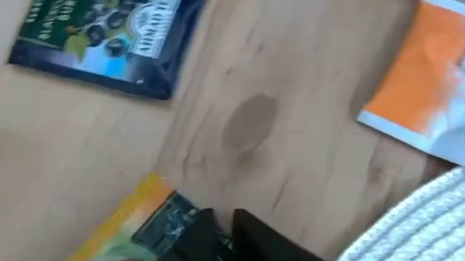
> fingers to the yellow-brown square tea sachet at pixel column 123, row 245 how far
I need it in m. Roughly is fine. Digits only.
0.04
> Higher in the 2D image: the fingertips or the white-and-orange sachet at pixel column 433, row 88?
the white-and-orange sachet at pixel column 433, row 88
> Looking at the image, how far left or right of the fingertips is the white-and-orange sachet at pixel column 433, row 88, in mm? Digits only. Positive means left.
-66
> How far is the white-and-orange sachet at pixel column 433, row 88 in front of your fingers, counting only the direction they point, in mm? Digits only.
5
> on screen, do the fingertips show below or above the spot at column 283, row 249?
above
